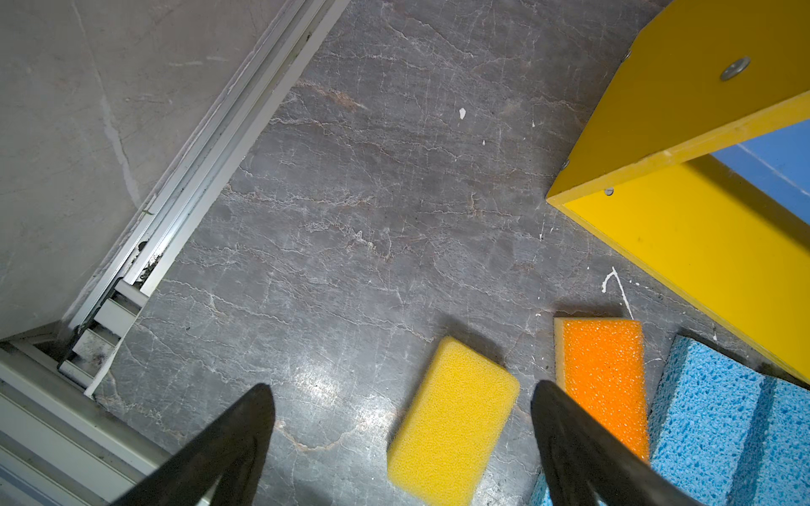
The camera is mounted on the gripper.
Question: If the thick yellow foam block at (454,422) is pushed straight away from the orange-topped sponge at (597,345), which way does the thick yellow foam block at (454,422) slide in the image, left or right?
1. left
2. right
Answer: 1. left

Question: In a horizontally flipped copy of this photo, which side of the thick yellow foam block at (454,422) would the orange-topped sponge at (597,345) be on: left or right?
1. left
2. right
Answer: 1. left

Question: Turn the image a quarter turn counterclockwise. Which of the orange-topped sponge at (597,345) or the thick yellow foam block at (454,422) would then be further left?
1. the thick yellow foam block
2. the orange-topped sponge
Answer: 2. the orange-topped sponge

